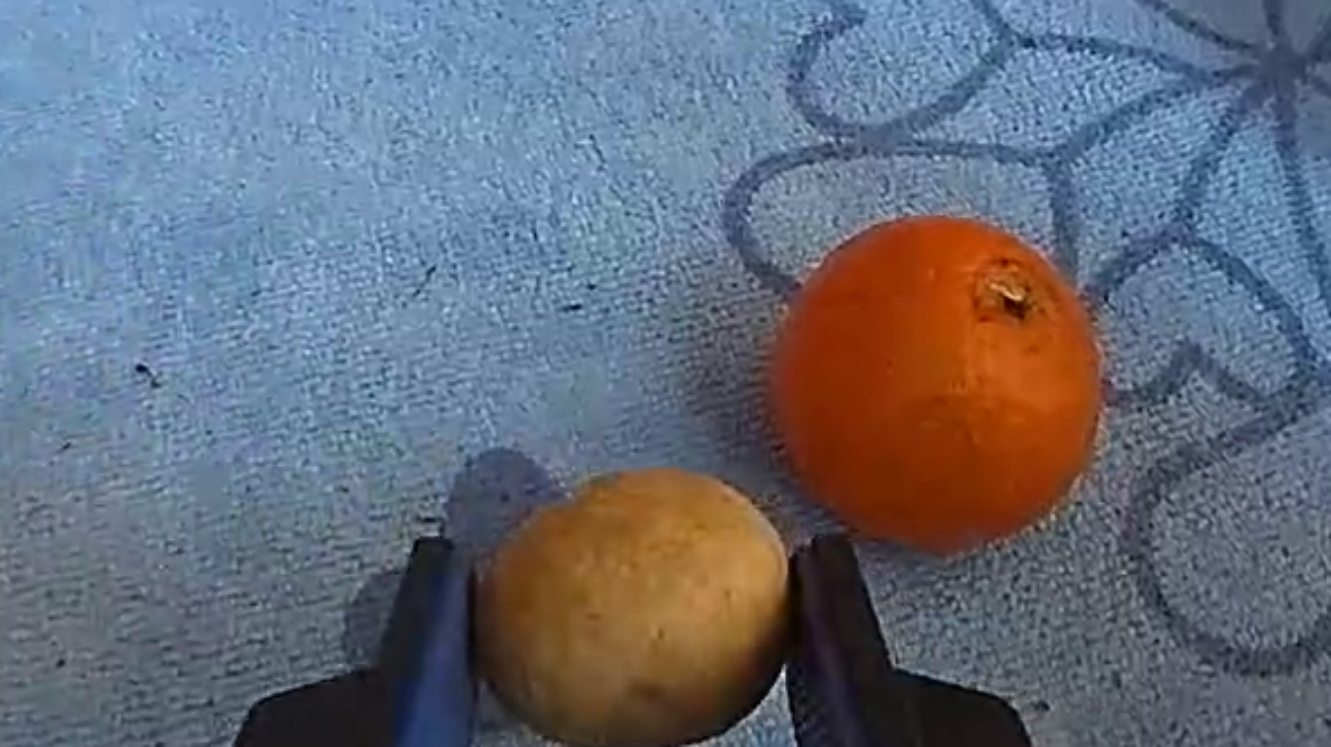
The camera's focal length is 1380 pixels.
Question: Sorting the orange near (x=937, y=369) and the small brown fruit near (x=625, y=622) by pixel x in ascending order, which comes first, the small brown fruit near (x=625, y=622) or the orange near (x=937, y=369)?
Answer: the small brown fruit

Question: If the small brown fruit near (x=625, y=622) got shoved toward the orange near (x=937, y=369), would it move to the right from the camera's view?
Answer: yes

